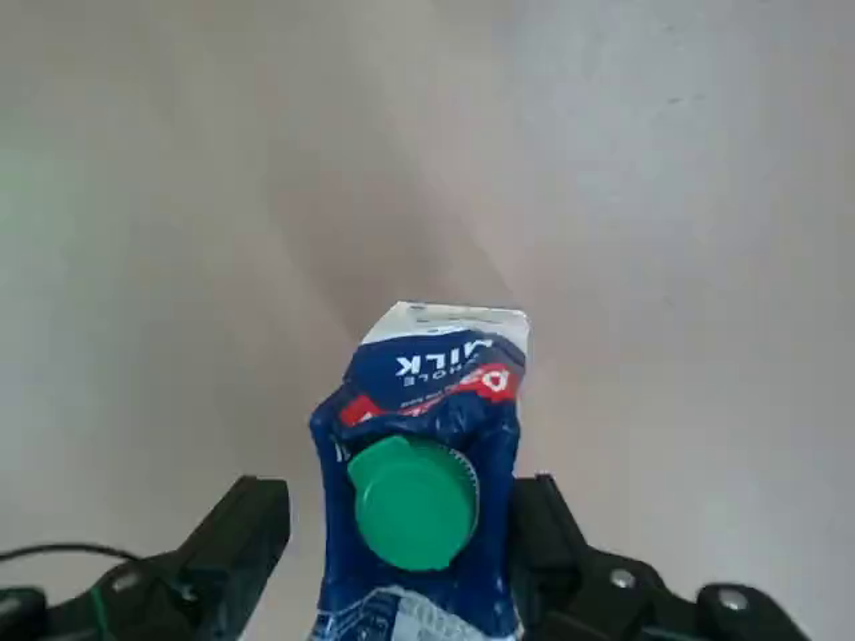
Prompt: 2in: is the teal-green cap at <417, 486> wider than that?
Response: No

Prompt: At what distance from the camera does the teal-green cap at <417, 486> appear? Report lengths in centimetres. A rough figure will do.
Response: Roughly 13cm from the viewpoint.

